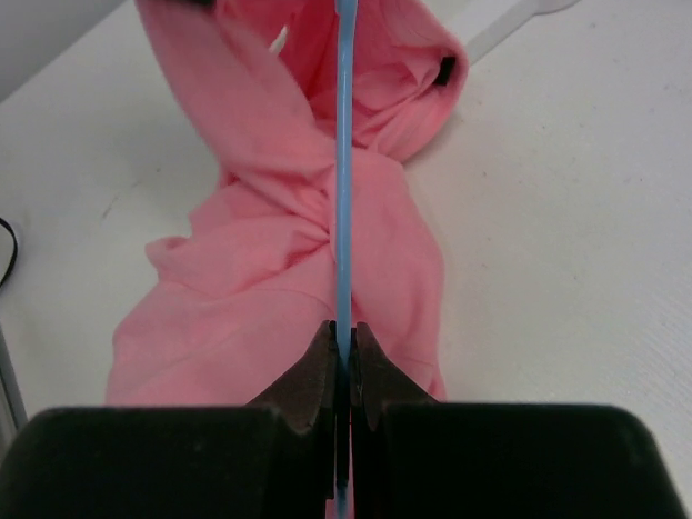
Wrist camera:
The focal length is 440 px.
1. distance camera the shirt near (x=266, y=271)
The shirt near (x=266, y=271) lies at roughly 222 millimeters from the camera.
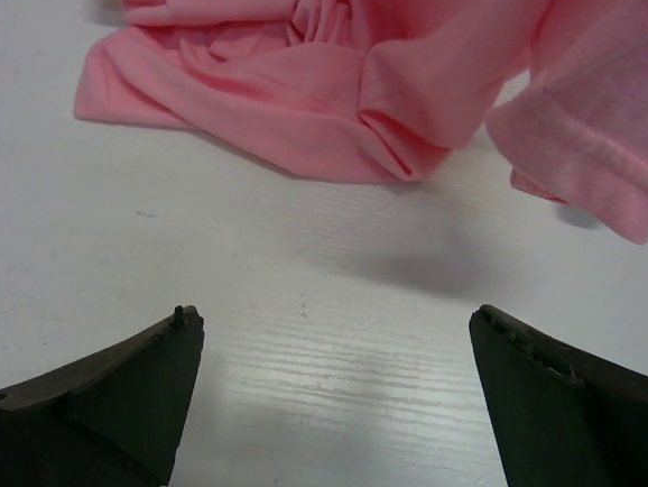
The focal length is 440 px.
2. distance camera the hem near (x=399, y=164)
The hem near (x=399, y=164) lies at roughly 246 millimeters from the camera.
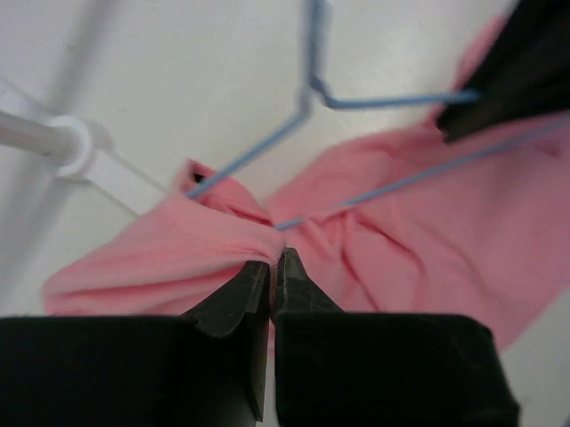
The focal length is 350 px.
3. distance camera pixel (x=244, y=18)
Pixel (x=244, y=18) lies at roughly 304 millimeters from the camera.
